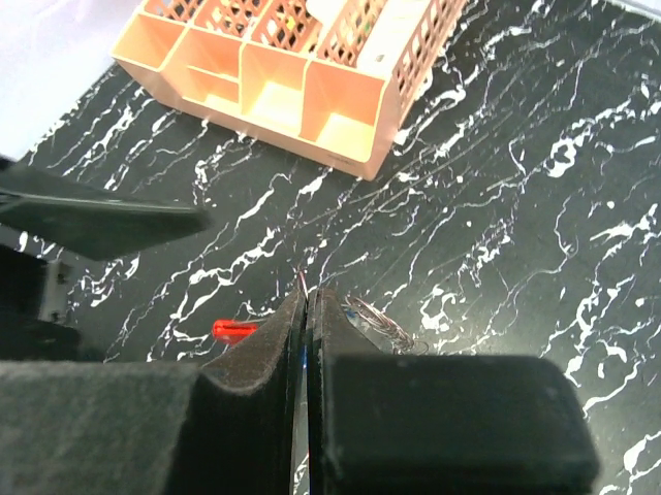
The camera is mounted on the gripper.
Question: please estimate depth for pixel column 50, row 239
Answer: 0.186 metres

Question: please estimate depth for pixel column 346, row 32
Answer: 0.424 metres

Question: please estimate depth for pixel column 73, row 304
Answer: 0.481 metres

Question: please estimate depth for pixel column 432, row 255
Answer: 0.395 metres

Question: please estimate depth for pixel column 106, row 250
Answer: 0.199 metres

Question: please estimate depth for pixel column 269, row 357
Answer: 0.082 metres

